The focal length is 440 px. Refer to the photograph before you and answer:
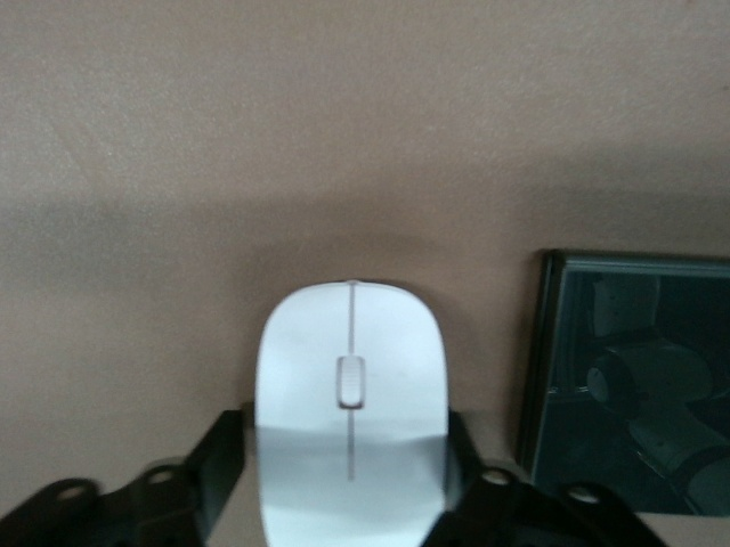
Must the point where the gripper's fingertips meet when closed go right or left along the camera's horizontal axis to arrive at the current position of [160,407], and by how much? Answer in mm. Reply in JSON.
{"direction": "left", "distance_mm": 60}

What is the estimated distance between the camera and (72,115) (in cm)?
12.8

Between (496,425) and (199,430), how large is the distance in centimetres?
10.1

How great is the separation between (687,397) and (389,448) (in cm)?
9.0

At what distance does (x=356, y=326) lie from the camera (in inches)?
4.75

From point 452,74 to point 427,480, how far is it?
0.373 feet

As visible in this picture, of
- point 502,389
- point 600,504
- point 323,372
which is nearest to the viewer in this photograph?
point 600,504

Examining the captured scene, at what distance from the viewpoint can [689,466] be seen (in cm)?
13.5

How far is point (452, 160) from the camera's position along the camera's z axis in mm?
128

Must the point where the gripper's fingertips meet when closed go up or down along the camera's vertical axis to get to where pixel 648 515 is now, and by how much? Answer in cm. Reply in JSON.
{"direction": "down", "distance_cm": 2.1}

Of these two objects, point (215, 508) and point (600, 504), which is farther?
point (215, 508)

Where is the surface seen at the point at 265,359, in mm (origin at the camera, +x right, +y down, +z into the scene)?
(-29, 23, 123)

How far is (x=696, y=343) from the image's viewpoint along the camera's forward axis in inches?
4.96

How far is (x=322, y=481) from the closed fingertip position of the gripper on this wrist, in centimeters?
4.1

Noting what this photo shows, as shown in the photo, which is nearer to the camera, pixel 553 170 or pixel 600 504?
pixel 600 504

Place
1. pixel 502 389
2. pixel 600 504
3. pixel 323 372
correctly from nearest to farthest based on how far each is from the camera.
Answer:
pixel 600 504
pixel 323 372
pixel 502 389

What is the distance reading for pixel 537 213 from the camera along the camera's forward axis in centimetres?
13.1

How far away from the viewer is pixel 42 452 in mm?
154

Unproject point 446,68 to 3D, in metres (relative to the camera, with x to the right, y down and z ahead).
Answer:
(0.022, -0.059, 0.123)

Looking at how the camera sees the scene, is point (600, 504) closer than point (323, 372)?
Yes

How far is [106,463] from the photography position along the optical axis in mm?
155

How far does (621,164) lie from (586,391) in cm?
6.7

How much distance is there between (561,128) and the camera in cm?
12.6

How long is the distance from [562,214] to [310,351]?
3.31 inches

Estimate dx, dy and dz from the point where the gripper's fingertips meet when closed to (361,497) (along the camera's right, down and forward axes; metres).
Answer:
(0.008, 0.000, -0.040)

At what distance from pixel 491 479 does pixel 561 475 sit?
4.0 centimetres

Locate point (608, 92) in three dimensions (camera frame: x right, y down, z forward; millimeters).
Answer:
(67, -52, 123)
